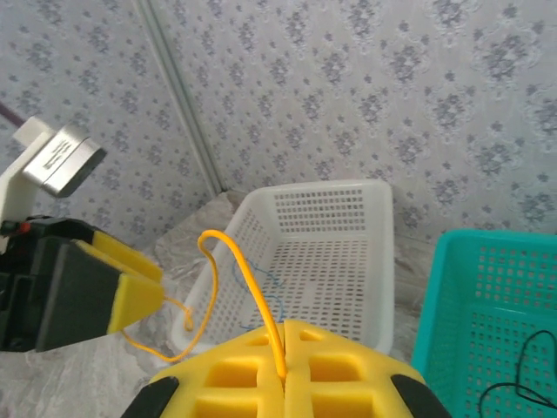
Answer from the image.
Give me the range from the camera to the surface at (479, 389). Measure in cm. 37.2 cm
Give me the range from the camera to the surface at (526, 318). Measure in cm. 42.3 cm
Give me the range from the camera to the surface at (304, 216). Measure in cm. 64.7 cm
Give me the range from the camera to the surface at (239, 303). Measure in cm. 53.5 cm
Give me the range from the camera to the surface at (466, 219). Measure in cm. 52.6 cm
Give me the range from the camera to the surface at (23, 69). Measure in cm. 59.6 cm
